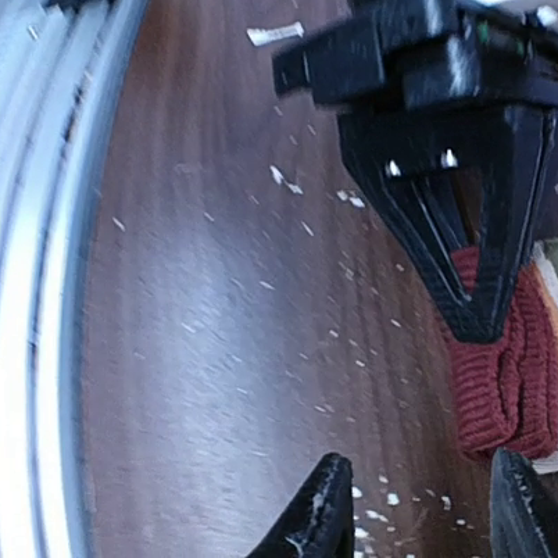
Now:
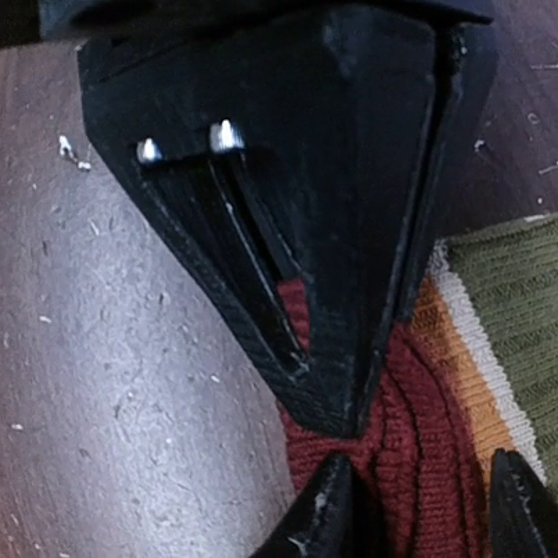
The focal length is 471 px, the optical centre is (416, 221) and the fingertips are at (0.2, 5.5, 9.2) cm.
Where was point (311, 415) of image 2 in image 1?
[468, 328]
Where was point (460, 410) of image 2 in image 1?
[555, 333]
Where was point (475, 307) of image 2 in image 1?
out of view
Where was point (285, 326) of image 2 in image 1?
[454, 275]
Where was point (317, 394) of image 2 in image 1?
[476, 310]
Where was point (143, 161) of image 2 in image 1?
[388, 174]
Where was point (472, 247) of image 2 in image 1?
out of view
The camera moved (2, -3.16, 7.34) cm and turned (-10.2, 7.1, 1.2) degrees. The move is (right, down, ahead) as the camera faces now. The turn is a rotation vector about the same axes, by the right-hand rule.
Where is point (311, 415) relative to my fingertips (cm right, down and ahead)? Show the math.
In image 1: (468, 328)
Lens distortion: large, but it mostly cancels out here
Without the rotation = (468, 328) rotated by (10.2, -7.1, -1.2) degrees = (410, 241)
Parallax in y = 241 - 415 = -174 px
Pixels from centre = 241 - 221 = 20 px
Depth = (focal length · move down - pixels from centre · move ahead) / parallax = (471 · (-3.16) - 20 · 7.34) / (-174) = (-1488.36 - 146.8) / (-174) = -1635.16 / (-174) = 9.4 cm
Right of the camera ≈ -2.3 cm
Down from the camera ≈ 4.2 cm
Offset = (right, down, depth) - fingertips = (-2.3, 4.2, 9.4) - (0.2, 5.5, 9.2) = (-2.5, -1.3, 0.2) cm
Between the fingers? maybe
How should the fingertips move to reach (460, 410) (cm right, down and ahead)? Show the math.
In image 1: (555, 333)
Lens distortion: large, but it mostly cancels out here
Without the rotation = (555, 333) rotated by (10.2, -7.1, -1.2) degrees = (492, 243)
Parallax in y = 243 - 410 = -167 px
Pixels from centre = 243 - 221 = 22 px
Depth = (focal length · move down - pixels from centre · move ahead) / parallax = (471 · (-3.16) - 22 · 7.34) / (-167) = (-1488.36 - 161.48) / (-167) = -1649.84 / (-167) = 9.9 cm
Right of the camera ≈ 1.0 cm
Down from the camera ≈ 4.2 cm
Offset = (right, down, depth) - fingertips = (1.0, 4.2, 9.9) - (0.2, 5.5, 9.2) = (0.8, -1.3, 0.7) cm
Between the fingers? maybe
